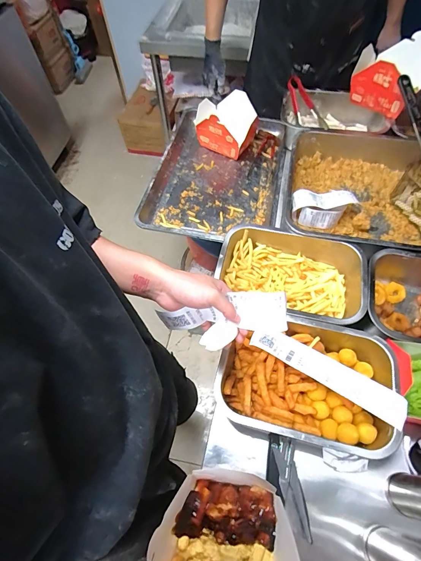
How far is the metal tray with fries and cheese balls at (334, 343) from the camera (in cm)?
57.9
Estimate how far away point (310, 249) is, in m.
0.65
